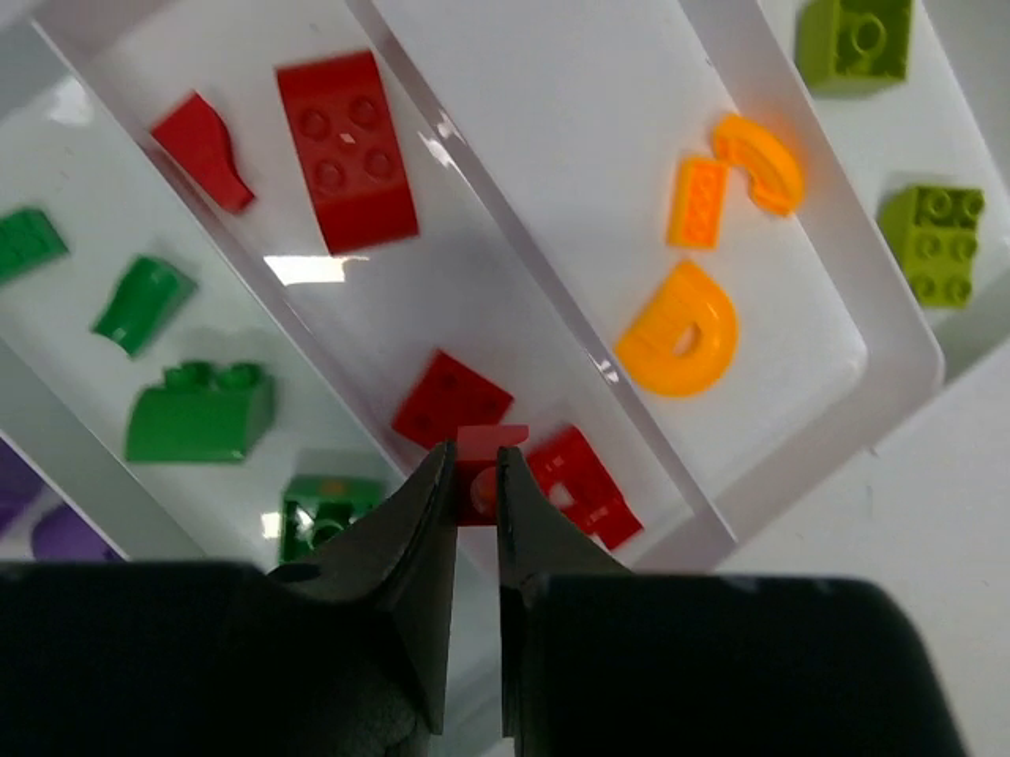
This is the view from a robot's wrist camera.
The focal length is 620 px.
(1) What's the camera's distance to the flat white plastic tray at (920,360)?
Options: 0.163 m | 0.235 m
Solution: 0.235 m
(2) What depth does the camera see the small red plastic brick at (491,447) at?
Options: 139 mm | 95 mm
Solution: 139 mm
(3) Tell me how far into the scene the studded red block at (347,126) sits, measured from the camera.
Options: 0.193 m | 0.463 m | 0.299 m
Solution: 0.193 m
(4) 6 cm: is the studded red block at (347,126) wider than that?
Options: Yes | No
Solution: No
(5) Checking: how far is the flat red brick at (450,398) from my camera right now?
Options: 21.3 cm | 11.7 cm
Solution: 21.3 cm
